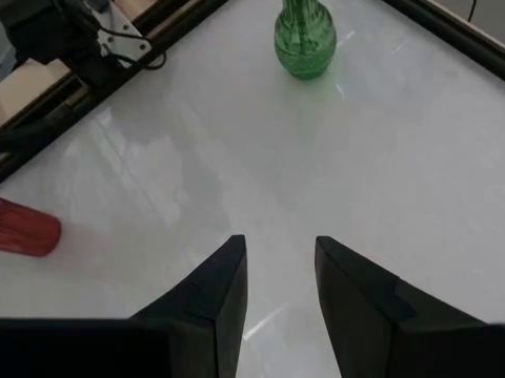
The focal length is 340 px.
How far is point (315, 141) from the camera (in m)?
0.420
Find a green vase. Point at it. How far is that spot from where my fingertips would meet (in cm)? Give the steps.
Where the fingertips would meet: pixel (285, 248), depth ≈ 10.9 cm
Green vase: pixel (305, 35), depth ≈ 38.0 cm
Ahead = object depth - fingertip depth = 38.0 - 10.9 = 27.1 cm
Right of the fingertips ≈ 4.9 cm
Down from the fingertips ≈ -19.2 cm
Distance = √(ahead² + right² + down²) = √(27.1² + 4.9² + (-19.2)²) = 33.6 cm
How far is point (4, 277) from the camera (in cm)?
46.1
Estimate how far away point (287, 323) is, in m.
0.361
